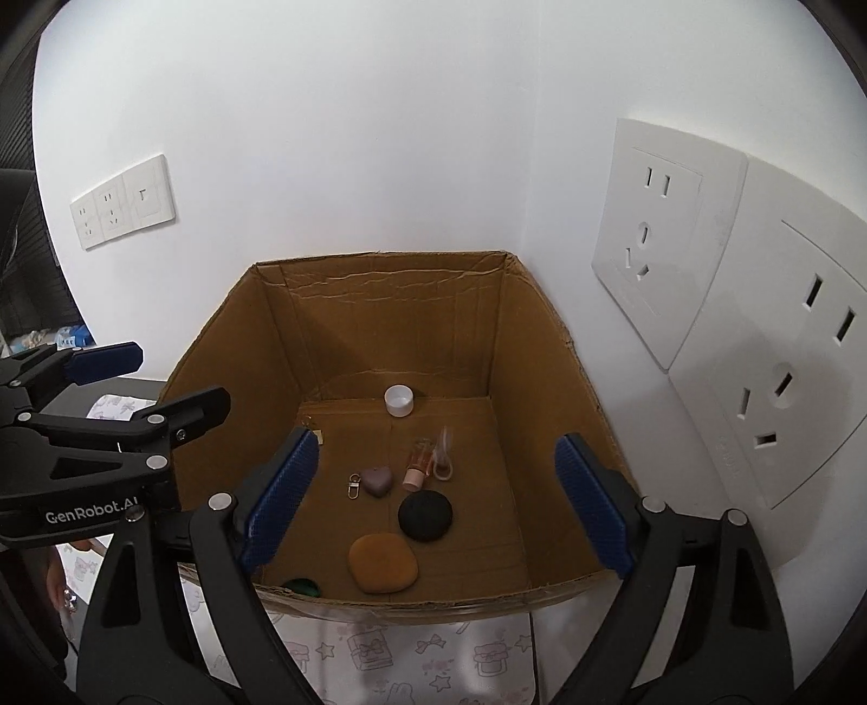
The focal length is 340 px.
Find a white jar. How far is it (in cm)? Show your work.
Position in the image: (400, 400)
Endpoints: (399, 384), (399, 417)
Span in the image = 417 - 384 = 33 px
Actual span ≈ 4.2 cm
Distance from the camera = focal length × actual span / span in the image = 340 × 4.2 / 33 = 43.3 cm
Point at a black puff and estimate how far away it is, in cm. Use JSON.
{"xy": [426, 516], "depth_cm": 30.4}
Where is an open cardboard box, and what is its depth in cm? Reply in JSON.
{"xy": [380, 304], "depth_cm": 35.9}
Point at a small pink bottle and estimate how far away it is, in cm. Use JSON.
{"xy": [420, 461], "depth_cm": 36.0}
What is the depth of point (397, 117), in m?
0.255
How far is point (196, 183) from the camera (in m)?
0.274
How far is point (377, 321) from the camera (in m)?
0.373
